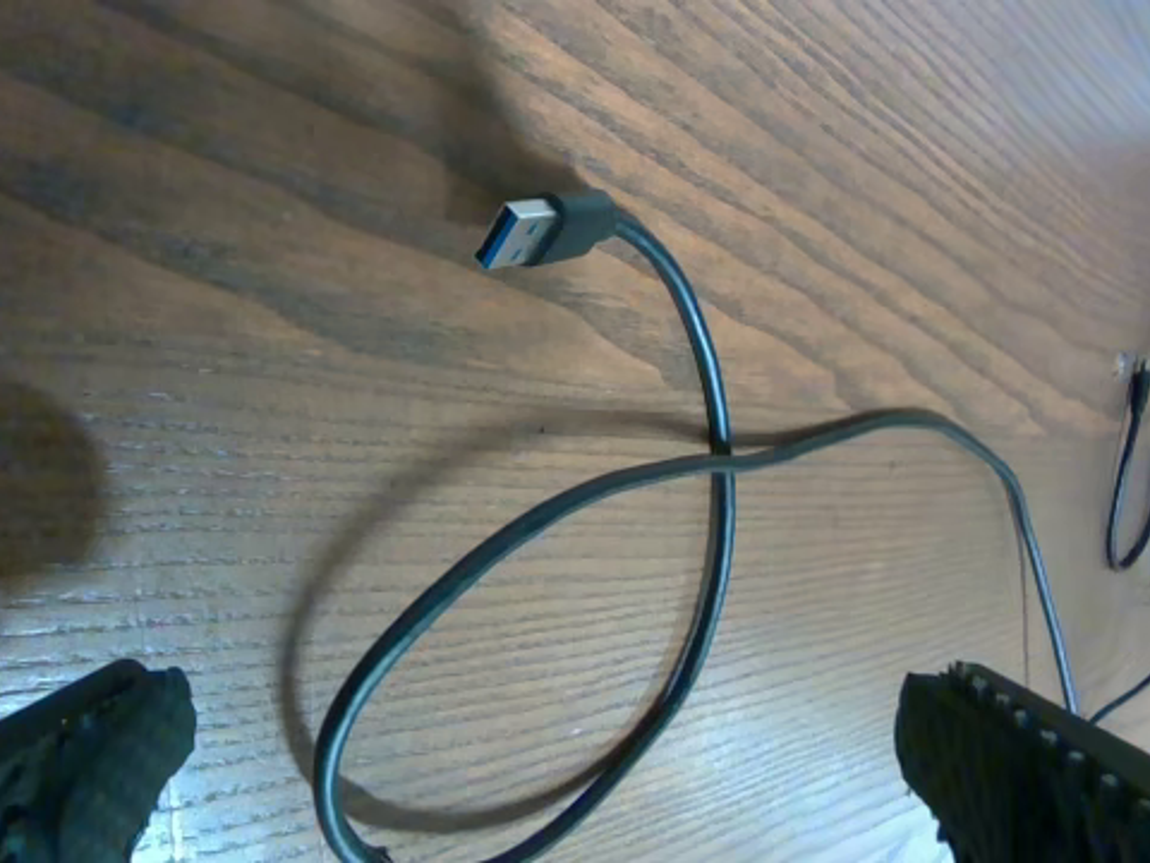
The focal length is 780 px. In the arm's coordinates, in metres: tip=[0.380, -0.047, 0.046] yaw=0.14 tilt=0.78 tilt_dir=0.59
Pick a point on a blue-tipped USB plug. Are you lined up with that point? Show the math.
Blue-tipped USB plug: at (552, 226)
Where the gripper would land, going straight down: (328, 587)
Error right in the picture ≈ 0.038 m
Error up in the picture ≈ 0.064 m
Picture right, in the arm's axes = (cos(yaw), sin(yaw)) = (cos(0.14), sin(0.14)) = (0.990, 0.140)
Picture up, in the arm's axes = (-sin(yaw), cos(yaw)) = (-0.140, 0.990)
Move = error right · picture right + error up · picture up = 0.038 · (0.990, 0.140) + 0.064 · (-0.140, 0.990) = (0.029, 0.069) m
New position = tip + move = (0.380, -0.047) + (0.029, 0.069) = (0.409, 0.022) m
Distance to move = √(0.029² + 0.069²) = 0.075 m
Lined up (within 0.02 m)? 0.075 ≥ 0.02, so no
